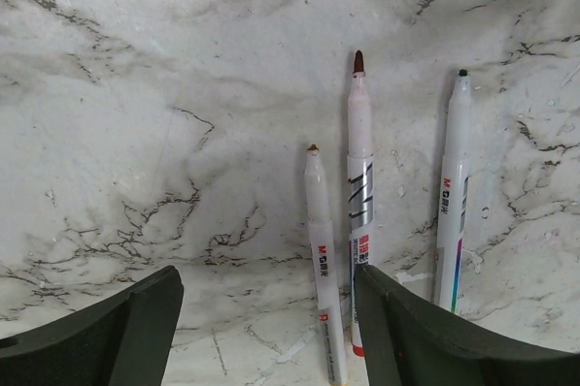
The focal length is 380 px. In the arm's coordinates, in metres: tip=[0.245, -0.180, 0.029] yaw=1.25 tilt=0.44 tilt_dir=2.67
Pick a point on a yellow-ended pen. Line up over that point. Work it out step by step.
Yellow-ended pen: pixel (323, 279)
Spot straight below the gripper: (265, 251)
Gap right in the image ≈ 0.025 m
Gap up in the image ≈ -0.011 m
Image right, in the arm's axes = (cos(yaw), sin(yaw)) = (cos(1.25), sin(1.25)) = (0.315, 0.949)
Image up, in the arm's axes = (-sin(yaw), cos(yaw)) = (-0.949, 0.315)
Move = gap right × image right + gap up × image up = 0.025 × (0.315, 0.949) + (-0.011) × (-0.949, 0.315) = (0.018, 0.020) m
New position = tip + move = (0.245, -0.180) + (0.018, 0.020) = (0.263, -0.160) m
Length of the move = √(0.018² + 0.020²) = 0.027 m
Lined up already (within 0.02 m)? 0.027 ≥ 0.02, so no
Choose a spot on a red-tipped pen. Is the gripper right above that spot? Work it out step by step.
Red-tipped pen: pixel (359, 181)
Spot straight below the gripper: (265, 251)
Gap right in the image ≈ 0.036 m
Gap up in the image ≈ 0.034 m
Image right, in the arm's axes = (cos(yaw), sin(yaw)) = (cos(1.25), sin(1.25)) = (0.315, 0.949)
Image up, in the arm's axes = (-sin(yaw), cos(yaw)) = (-0.949, 0.315)
Move = gap right × image right + gap up × image up = 0.036 × (0.315, 0.949) + 0.034 × (-0.949, 0.315) = (-0.021, 0.045) m
New position = tip + move = (0.245, -0.180) + (-0.021, 0.045) = (0.224, -0.135) m
Length of the move = √((-0.021)² + 0.045²) = 0.050 m
Lined up (within 0.02 m)? 0.050 ≥ 0.02, so no
